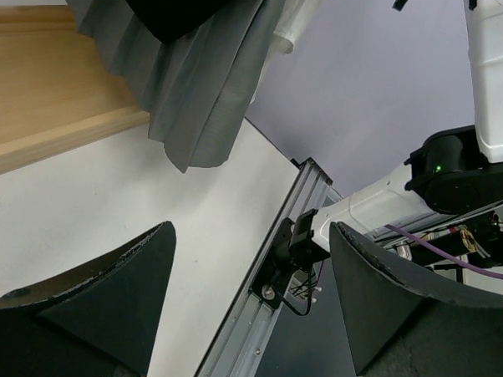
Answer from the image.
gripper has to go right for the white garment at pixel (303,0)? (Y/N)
Y
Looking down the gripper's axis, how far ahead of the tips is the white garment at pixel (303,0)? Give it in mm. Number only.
328
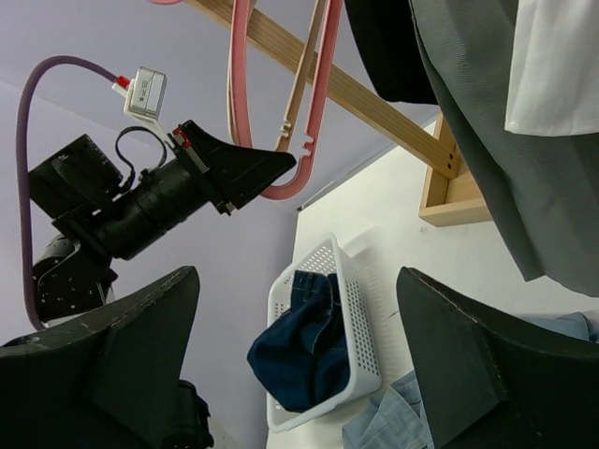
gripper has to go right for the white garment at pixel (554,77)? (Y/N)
Y
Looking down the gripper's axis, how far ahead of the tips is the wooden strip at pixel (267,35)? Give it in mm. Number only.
439
